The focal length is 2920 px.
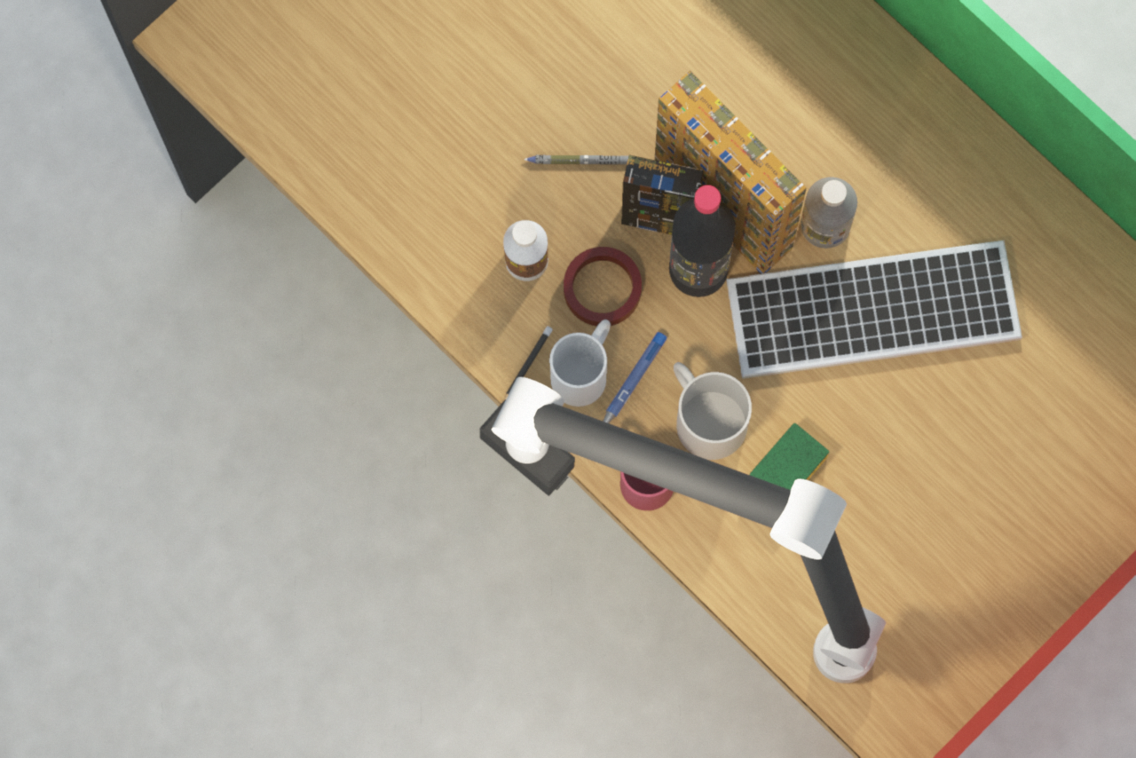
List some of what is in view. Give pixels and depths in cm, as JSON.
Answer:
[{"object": "mug", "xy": [712, 413], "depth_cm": 368.1}, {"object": "bottle", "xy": [525, 250], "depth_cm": 363.3}]

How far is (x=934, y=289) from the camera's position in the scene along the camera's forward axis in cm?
370.5

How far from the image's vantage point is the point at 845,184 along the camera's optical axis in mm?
3650

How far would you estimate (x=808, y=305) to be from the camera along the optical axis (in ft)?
12.142

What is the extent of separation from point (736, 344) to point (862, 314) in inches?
6.45

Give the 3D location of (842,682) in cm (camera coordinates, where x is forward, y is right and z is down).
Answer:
(359.7, 33.9, 37.5)

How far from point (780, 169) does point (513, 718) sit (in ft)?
3.733

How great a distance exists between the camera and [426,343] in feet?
14.500

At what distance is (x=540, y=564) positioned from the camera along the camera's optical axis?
4.336 meters

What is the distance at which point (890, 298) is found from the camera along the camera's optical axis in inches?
145.76

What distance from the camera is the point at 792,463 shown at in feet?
11.922

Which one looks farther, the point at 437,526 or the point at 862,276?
the point at 437,526

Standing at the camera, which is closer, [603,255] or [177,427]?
[603,255]

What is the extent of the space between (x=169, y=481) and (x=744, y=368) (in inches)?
42.57

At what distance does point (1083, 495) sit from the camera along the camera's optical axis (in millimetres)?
3656

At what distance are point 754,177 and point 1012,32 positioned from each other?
38.5 centimetres

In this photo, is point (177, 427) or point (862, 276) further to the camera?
point (177, 427)

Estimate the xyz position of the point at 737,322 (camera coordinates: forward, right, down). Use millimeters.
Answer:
(3699, 215, -71)
